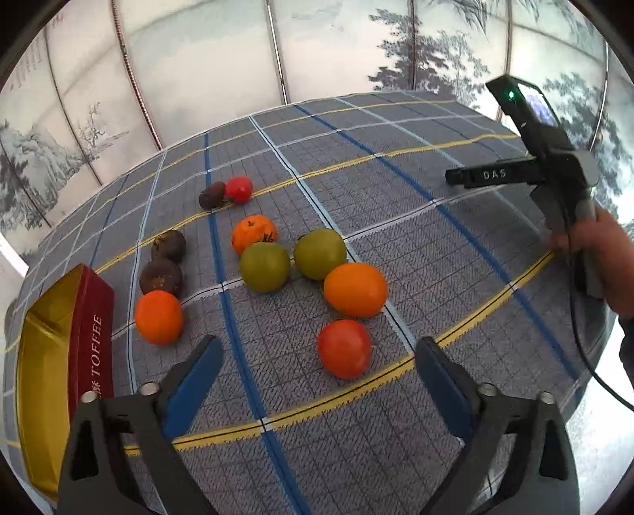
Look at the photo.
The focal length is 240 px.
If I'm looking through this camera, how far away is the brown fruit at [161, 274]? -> About 17.0 cm.
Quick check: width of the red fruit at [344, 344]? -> About 2.9 cm.
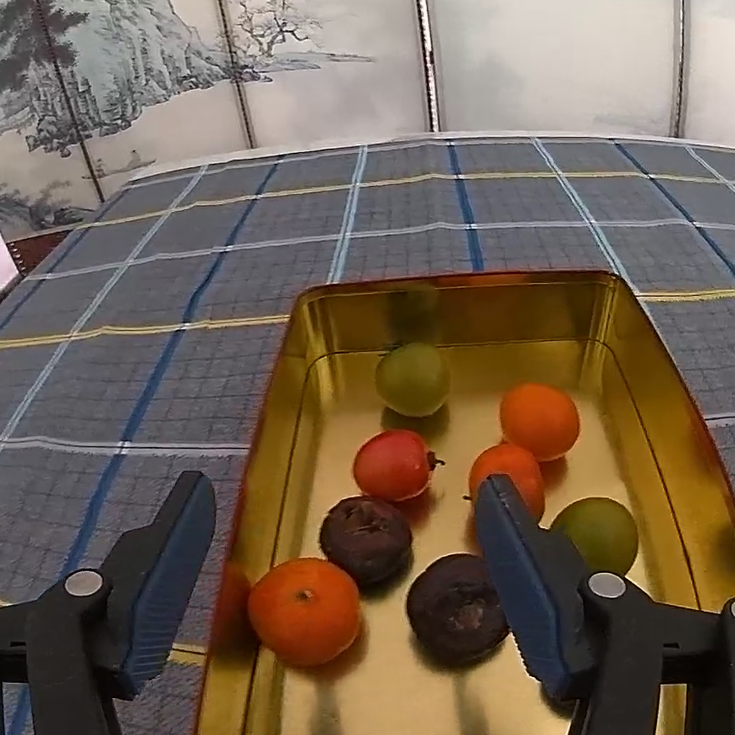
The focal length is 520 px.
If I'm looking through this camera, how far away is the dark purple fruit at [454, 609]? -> About 15.1 cm.
